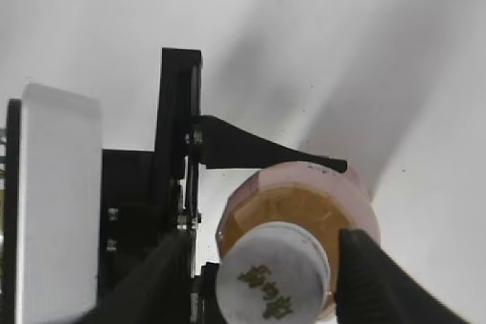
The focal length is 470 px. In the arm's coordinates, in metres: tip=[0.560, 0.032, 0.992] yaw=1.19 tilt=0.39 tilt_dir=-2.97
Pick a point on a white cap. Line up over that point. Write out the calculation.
White cap: pixel (273, 276)
Where the gripper would land: (268, 260)
Offset right in the image ≈ 0.001 m
Offset up in the image ≈ -0.004 m
Image right, in the arm's axes = (cos(yaw), sin(yaw)) = (cos(1.19), sin(1.19)) = (0.372, 0.928)
Image up, in the arm's axes = (-sin(yaw), cos(yaw)) = (-0.928, 0.372)
Move = offset right × image right + offset up × image up = 0.001 × (0.372, 0.928) + (-0.004) × (-0.928, 0.372) = (0.004, -0.001) m
New position = tip + move = (0.560, 0.032) + (0.004, -0.001) = (0.564, 0.031) m
Length of the move = √(0.004² + (-0.001)²) = 0.004 m
Lined up before the move (within 0.02 m)? 0.004 < 0.02, so yes
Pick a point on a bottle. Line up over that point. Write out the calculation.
Bottle: pixel (308, 212)
Where the gripper would land: (268, 260)
Offset right in the image ≈ 0.006 m
Offset up in the image ≈ 0.006 m
Image right, in the arm's axes = (cos(yaw), sin(yaw)) = (cos(1.19), sin(1.19)) = (0.372, 0.928)
Image up, in the arm's axes = (-sin(yaw), cos(yaw)) = (-0.928, 0.372)
Move = offset right × image right + offset up × image up = 0.006 × (0.372, 0.928) + 0.006 × (-0.928, 0.372) = (-0.003, 0.008) m
New position = tip + move = (0.560, 0.032) + (-0.003, 0.008) = (0.557, 0.040) m
Length of the move = √((-0.003)² + 0.008²) = 0.009 m
Lined up before the move (within 0.02 m)? 0.009 < 0.02, so yes
